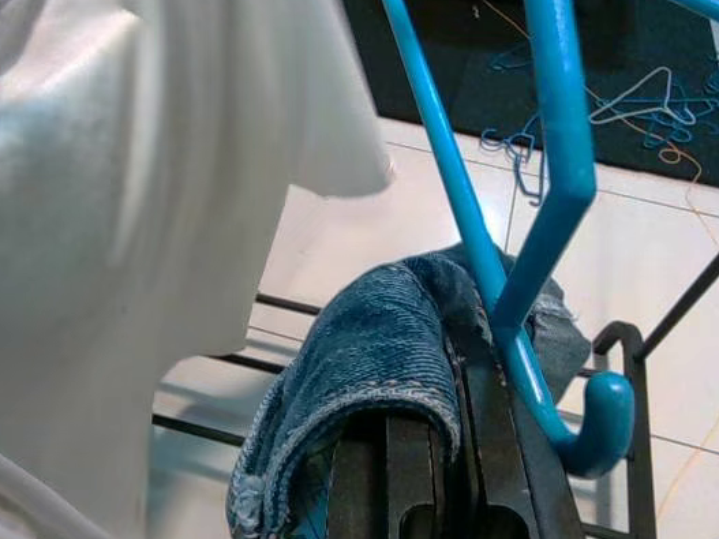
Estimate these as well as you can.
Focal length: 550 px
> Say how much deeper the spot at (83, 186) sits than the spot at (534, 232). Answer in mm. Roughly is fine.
The front-to-back separation from the spot at (534, 232) back to the spot at (83, 186) is 199 millimeters.
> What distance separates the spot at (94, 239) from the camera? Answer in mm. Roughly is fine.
Seen from the camera, the spot at (94, 239) lies at a depth of 294 millimeters.
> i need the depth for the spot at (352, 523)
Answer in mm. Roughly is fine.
The spot at (352, 523) appears at a camera distance of 65 millimeters.
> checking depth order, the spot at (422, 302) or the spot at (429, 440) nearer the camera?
Checking the spot at (422, 302) against the spot at (429, 440), the one with less depth is the spot at (429, 440).
